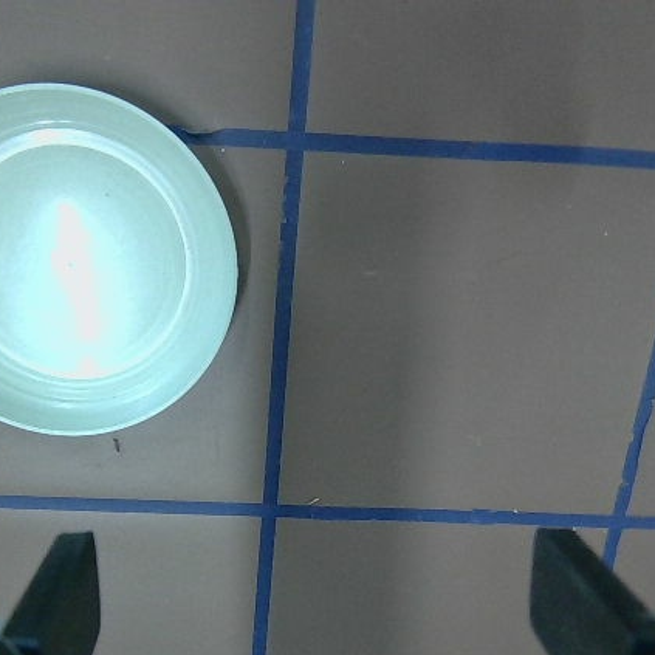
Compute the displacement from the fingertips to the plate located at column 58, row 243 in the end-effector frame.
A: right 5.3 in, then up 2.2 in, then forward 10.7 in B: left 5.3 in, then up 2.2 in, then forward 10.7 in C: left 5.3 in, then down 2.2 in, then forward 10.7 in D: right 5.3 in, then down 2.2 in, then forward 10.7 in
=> B: left 5.3 in, then up 2.2 in, then forward 10.7 in
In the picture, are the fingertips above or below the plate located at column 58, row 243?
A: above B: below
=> B: below
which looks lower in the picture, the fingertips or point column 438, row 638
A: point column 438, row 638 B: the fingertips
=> A: point column 438, row 638
